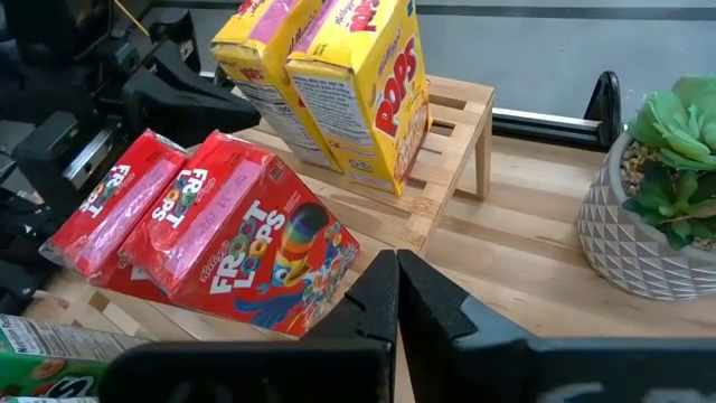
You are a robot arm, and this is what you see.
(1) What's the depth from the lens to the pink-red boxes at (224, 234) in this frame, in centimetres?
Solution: 14.9
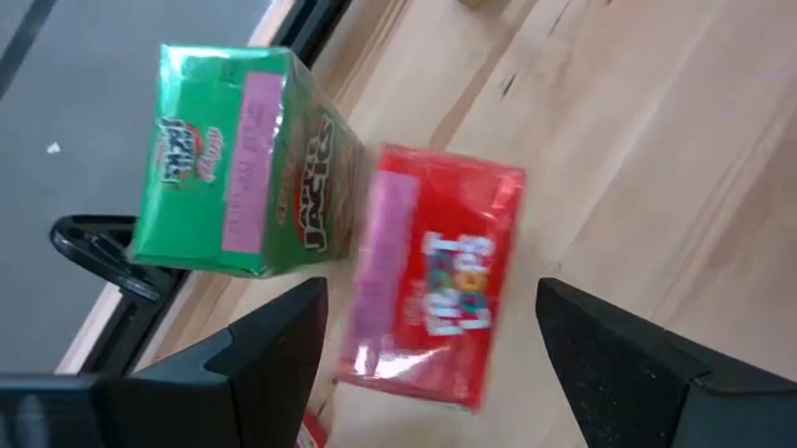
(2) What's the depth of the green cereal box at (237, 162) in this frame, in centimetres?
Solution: 12.1
